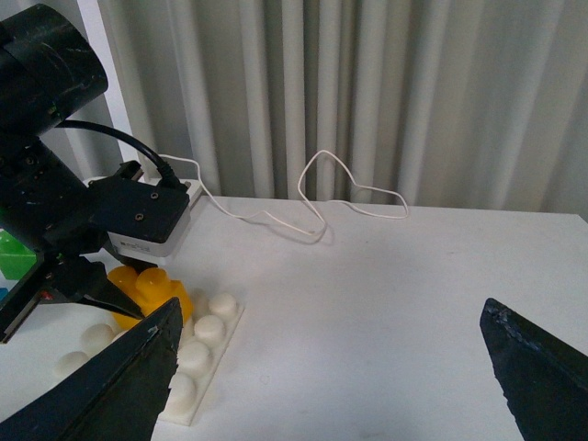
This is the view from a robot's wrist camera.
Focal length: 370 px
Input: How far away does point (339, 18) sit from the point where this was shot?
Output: 18.6 in
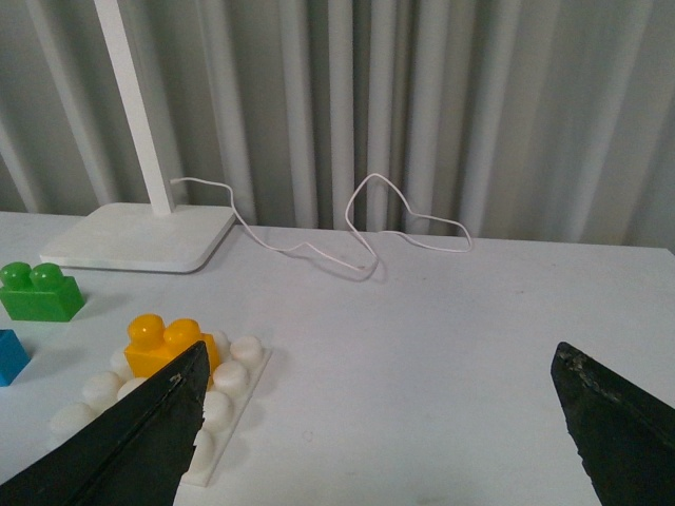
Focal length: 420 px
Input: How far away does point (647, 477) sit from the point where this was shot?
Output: 2.9 in
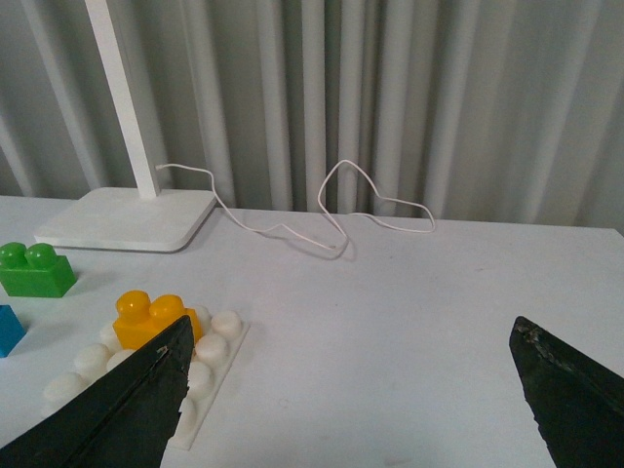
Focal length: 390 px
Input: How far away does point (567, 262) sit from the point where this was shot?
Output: 18.3 in
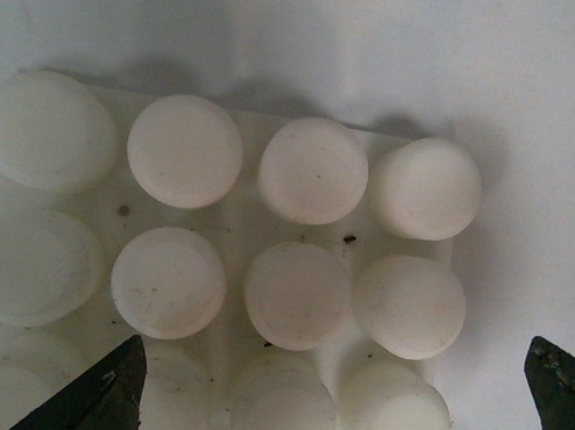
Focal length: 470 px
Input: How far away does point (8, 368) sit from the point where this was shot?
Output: 4.2 in
